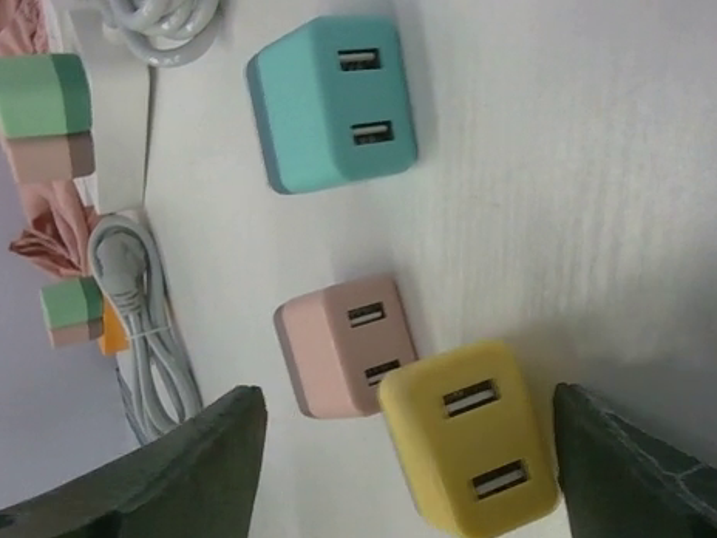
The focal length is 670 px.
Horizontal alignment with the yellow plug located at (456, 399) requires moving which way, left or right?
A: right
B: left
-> A
